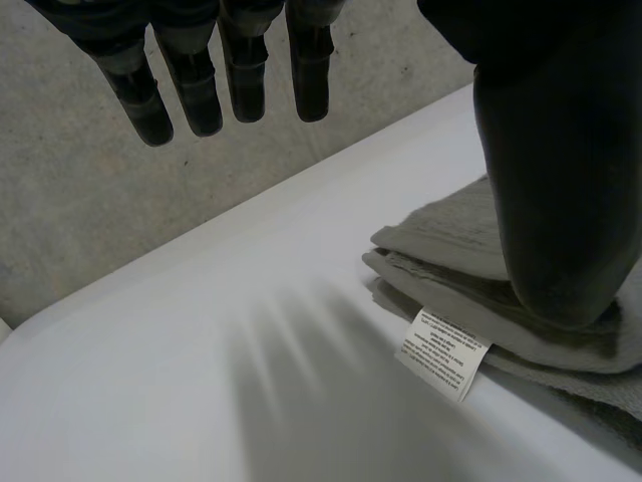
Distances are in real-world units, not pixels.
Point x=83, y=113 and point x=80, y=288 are 0.271 meters apart.
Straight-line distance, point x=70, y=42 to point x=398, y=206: 0.512 meters.
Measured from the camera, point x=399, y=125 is 0.699 meters away.
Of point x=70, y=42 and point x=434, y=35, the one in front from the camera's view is point x=70, y=42.
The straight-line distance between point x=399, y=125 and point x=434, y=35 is 0.183 meters.
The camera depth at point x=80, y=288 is 0.629 meters.
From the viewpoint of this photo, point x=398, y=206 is 0.393 meters away.
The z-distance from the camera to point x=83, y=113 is 0.569 meters.
